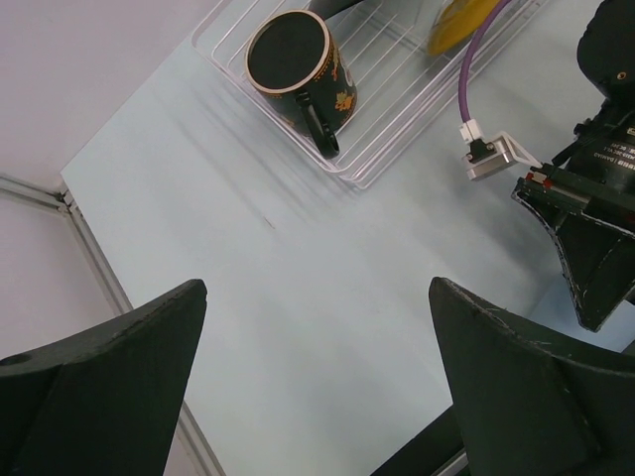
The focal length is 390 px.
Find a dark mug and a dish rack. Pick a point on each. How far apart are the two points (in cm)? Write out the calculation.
Dark mug: pixel (296, 68), depth ≈ 41.9 cm
Dish rack: pixel (407, 84), depth ≈ 50.6 cm
Offset in the image plane ≈ 14.1 cm
Depth offset = 50.6 - 41.9 = 8.7 cm
Total distance = sqrt(offset in the image plane^2 + depth offset^2) = sqrt(14.1^2 + 8.7^2) = 16.6 cm
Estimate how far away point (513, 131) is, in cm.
44.9
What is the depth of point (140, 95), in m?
0.671
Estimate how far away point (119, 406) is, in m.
0.089
